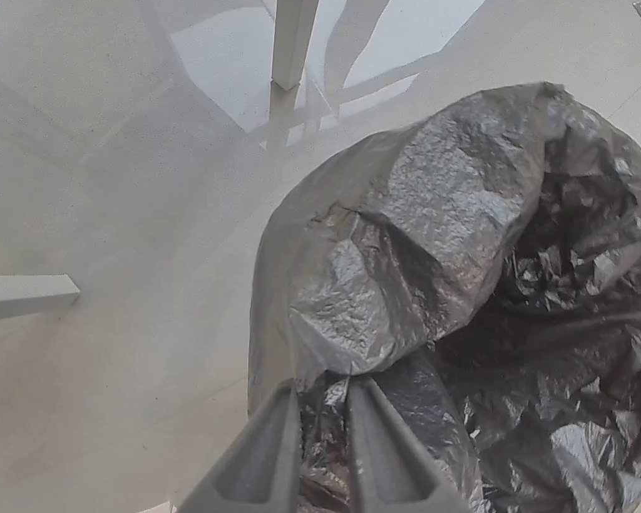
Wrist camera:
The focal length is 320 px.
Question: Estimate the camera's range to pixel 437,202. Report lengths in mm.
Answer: It's about 89 millimeters away.

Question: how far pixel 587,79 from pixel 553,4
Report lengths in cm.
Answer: I'd say 17.4 centimeters.

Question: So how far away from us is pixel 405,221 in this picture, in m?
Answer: Roughly 0.086 meters.

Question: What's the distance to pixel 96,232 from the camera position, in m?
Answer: About 0.297 meters.

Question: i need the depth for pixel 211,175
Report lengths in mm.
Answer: Approximately 320 millimeters.

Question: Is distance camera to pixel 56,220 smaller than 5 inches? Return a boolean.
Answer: False

